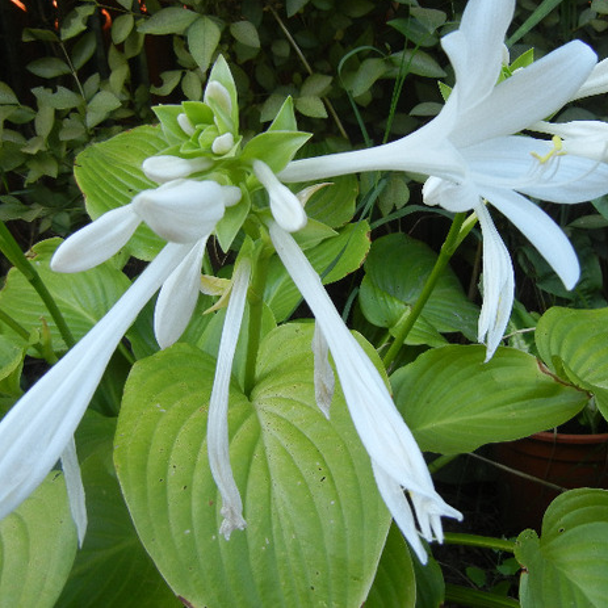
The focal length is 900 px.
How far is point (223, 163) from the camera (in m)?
0.322
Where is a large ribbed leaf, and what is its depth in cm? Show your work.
Pixel: (272, 481)
Endpoints: (138, 363), (361, 602)
Apparent size = √((361 - 138)² + (602 - 363)²) = 327 px
Actual size ≈ 13.1 cm
Distance from the camera = focal length · actual size / apparent size = 900 · 13.1 / 327 = 36.1 cm
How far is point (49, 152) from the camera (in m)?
0.695
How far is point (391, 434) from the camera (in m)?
0.278
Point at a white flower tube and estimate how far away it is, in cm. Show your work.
Pixel: (372, 410)
Endpoints: (275, 223), (435, 539)
Apparent size = √((435 - 275)² + (539 - 223)²) = 354 px
Actual size ≈ 11.1 cm
Distance from the camera = focal length · actual size / apparent size = 900 · 11.1 / 354 = 28.2 cm
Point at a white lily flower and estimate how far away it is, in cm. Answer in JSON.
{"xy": [495, 145], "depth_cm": 31.8}
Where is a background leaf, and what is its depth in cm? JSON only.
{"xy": [607, 557], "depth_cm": 41.9}
